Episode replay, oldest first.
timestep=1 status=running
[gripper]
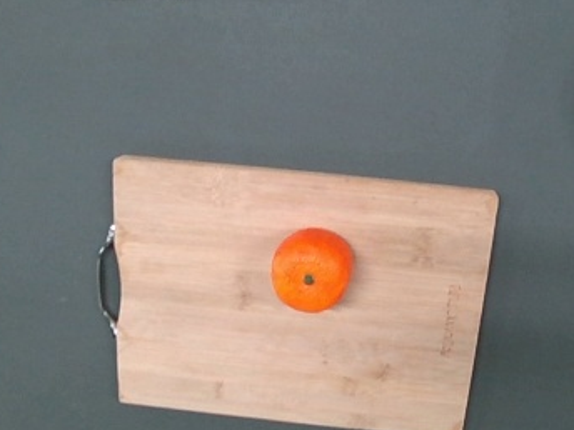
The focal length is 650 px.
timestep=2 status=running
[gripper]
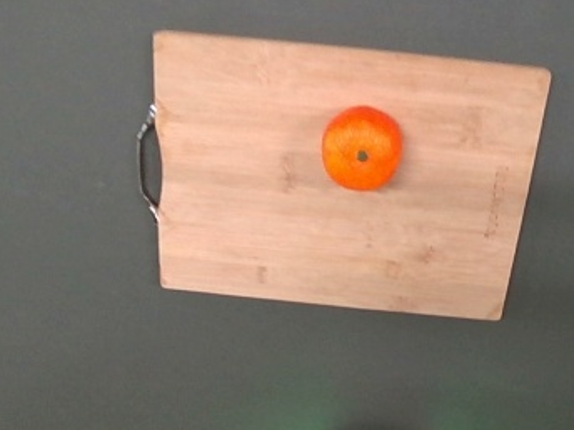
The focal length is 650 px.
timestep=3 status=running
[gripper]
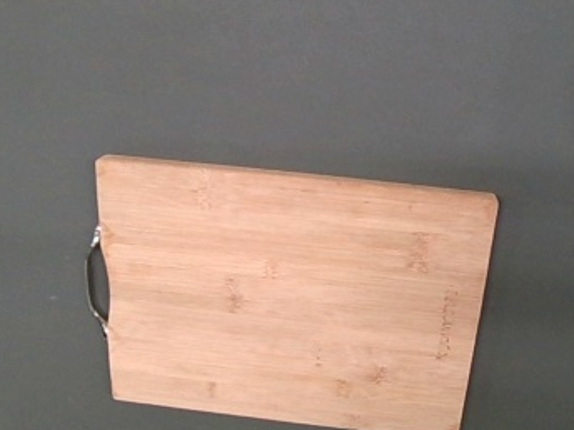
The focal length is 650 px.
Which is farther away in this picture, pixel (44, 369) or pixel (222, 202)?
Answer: Pixel (44, 369)
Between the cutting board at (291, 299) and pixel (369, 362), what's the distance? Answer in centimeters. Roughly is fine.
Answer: 9 cm
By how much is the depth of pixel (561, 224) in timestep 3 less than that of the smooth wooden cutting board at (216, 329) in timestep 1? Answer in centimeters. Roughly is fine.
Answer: 9 cm
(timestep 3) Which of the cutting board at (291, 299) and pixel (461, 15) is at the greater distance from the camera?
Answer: The cutting board at (291, 299)
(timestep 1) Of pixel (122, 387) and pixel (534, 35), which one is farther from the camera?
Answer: Pixel (122, 387)
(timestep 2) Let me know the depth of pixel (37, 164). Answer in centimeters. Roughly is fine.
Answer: 62 cm
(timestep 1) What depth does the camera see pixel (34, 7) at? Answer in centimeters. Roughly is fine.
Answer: 57 cm
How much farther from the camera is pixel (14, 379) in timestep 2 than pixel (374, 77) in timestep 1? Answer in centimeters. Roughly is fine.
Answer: 17 cm
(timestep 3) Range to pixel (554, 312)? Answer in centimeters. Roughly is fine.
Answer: 54 cm
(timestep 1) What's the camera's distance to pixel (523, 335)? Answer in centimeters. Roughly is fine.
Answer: 57 cm
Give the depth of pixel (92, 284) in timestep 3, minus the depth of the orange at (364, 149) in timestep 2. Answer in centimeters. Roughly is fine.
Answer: 10 cm
